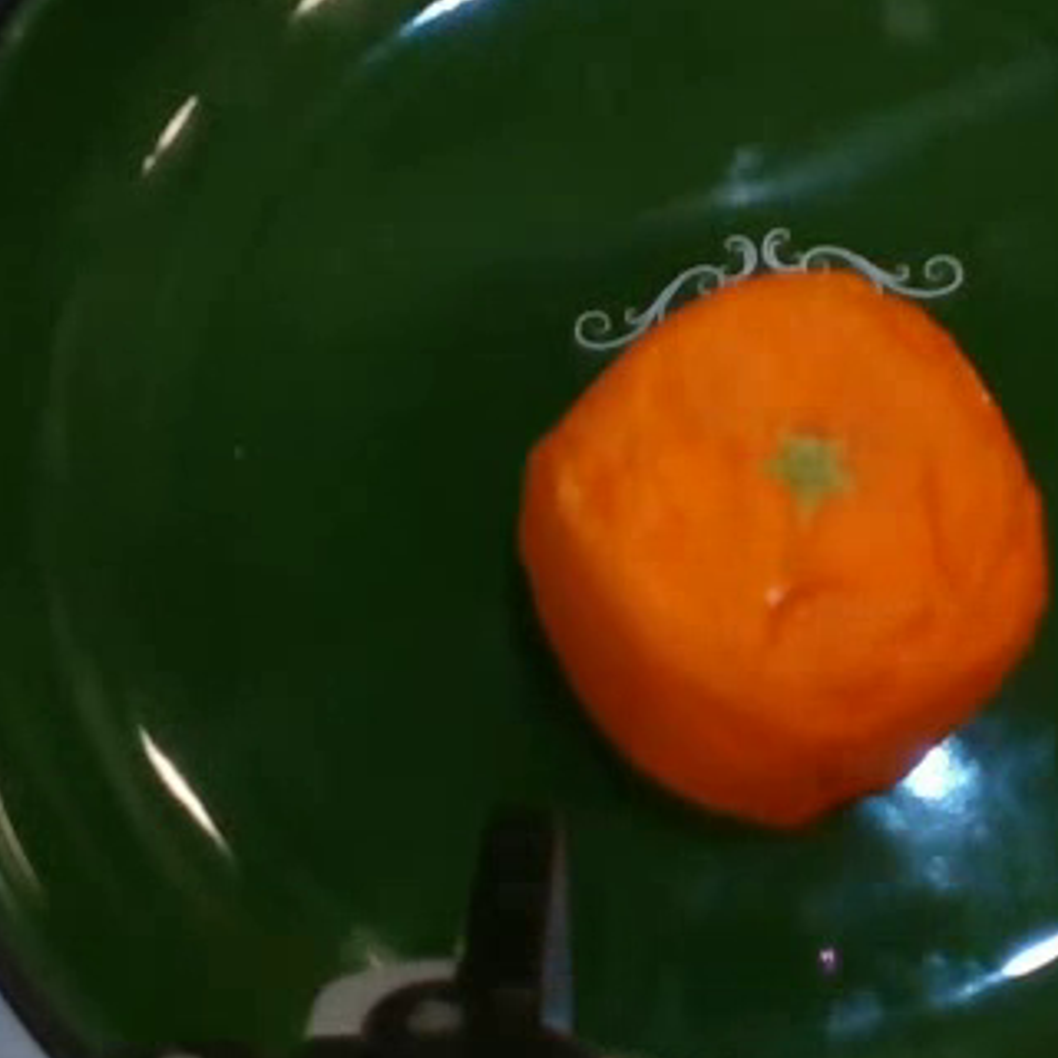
<question>Who's closer to the camera, the green plate or the orange fruit?</question>
<answer>the orange fruit</answer>
<question>What's the actual width across the orange fruit? Roughly is fine.</question>
<answer>6cm</answer>
<question>Roughly how far is the orange fruit at (781,514) from the green plate at (444,34) in the actual scene? Roughly is fine.</question>
<answer>10cm</answer>
